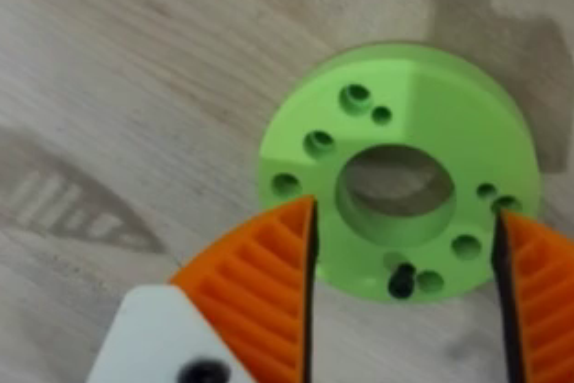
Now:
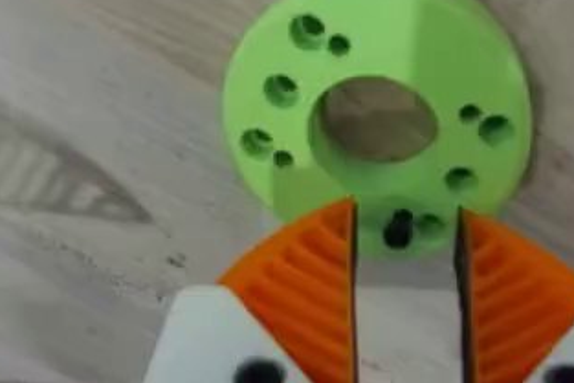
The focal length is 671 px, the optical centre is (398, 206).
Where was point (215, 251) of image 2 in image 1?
hidden
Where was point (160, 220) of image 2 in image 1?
[173, 251]
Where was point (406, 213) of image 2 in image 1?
[409, 267]
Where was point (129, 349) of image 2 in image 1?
hidden
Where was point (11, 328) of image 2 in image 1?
[15, 344]
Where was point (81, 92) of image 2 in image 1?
[111, 130]
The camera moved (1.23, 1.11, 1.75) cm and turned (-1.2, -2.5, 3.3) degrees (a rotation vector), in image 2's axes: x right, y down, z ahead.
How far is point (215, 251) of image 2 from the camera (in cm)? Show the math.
Same point in image 1: hidden, so can't triangulate
Estimated depth: about 24.4 cm
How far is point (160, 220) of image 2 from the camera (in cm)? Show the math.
Same point in image 1: (173, 251)
Lens distortion: small
Without the rotation = (173, 251) rotated by (1.2, 2.5, -3.3) degrees = (208, 248)
Parallax in x = 208 - 160 = 48 px
Pixels from centre = 208 - 398 = -190 px
Depth = (focal length * move right - pixels from centre * move ahead) / parallax = (671 * 1.23 - (-190) * 1.75) / 48 = (825.33 - (-332.5)) / 48 = 1157.83 / 48 = 24.1 cm
